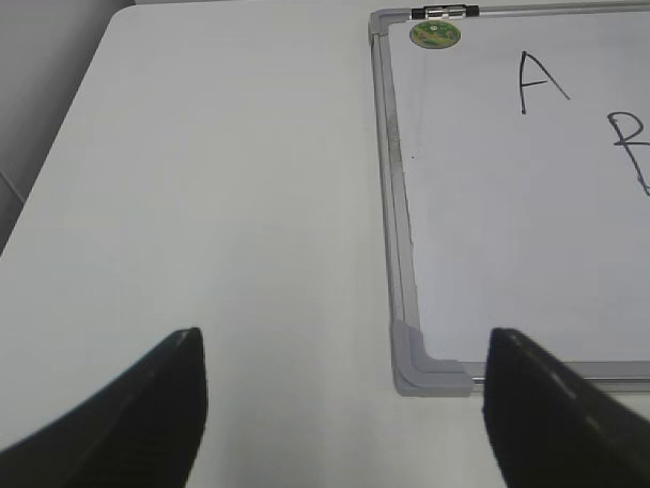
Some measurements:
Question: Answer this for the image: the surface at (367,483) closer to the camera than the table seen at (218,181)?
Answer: Yes

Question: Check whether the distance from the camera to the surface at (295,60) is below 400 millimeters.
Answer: No

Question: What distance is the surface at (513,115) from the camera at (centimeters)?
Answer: ~50 centimeters

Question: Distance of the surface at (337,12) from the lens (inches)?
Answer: ~25 inches

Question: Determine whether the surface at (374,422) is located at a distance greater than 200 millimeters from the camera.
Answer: Yes

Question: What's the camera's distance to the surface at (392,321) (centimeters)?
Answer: ~37 centimeters

